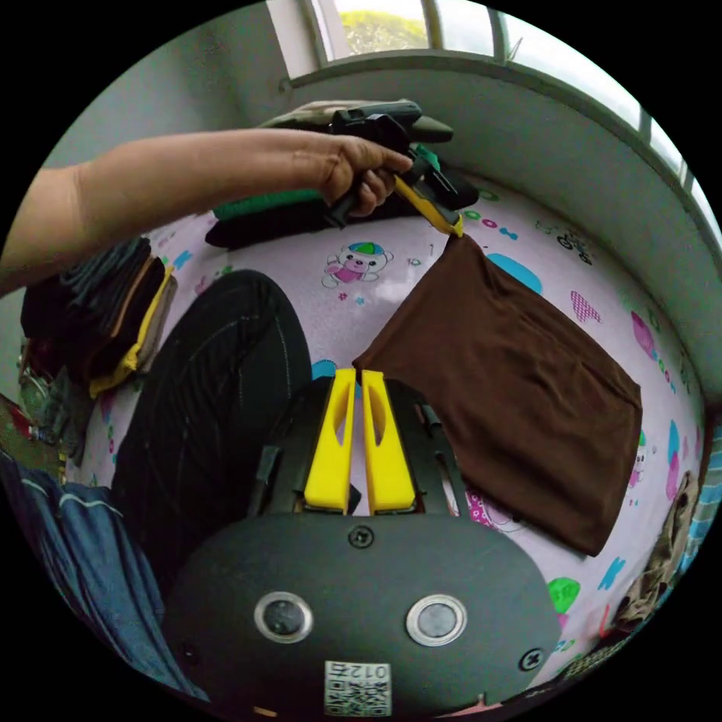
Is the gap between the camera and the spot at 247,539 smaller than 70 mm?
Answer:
Yes
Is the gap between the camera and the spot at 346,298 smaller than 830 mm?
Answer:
Yes
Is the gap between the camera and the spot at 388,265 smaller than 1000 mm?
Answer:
Yes
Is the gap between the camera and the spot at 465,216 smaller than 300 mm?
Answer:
No
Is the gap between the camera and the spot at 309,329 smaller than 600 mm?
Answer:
Yes
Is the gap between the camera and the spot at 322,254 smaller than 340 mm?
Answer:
No
